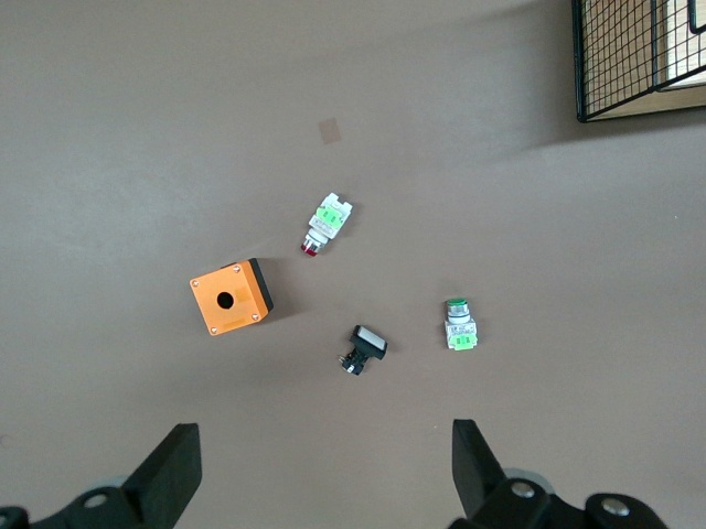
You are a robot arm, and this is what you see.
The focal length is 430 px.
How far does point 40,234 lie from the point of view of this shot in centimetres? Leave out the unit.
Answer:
60.0
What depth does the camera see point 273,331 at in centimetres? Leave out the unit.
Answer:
59.9
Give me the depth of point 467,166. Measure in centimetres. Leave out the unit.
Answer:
54.5
